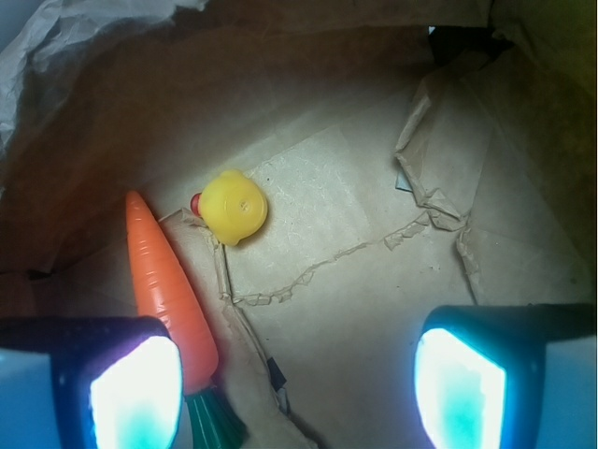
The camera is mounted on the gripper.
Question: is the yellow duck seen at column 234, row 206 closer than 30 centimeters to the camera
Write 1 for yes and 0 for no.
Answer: 1

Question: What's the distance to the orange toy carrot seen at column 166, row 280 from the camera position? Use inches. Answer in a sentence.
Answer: The estimated depth of the orange toy carrot seen at column 166, row 280 from the camera is 5.4 inches.

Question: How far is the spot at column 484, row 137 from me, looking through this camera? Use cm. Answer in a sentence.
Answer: The spot at column 484, row 137 appears at a camera distance of 14.6 centimeters.

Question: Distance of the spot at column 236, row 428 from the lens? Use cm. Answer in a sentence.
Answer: The spot at column 236, row 428 has a depth from the camera of 14.0 centimeters.

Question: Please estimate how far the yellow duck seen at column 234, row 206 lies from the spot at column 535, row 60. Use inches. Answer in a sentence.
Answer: Taking depth into account, the yellow duck seen at column 234, row 206 and the spot at column 535, row 60 are 5.3 inches apart.

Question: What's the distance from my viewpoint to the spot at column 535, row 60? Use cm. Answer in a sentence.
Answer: The spot at column 535, row 60 appears at a camera distance of 10.7 centimeters.

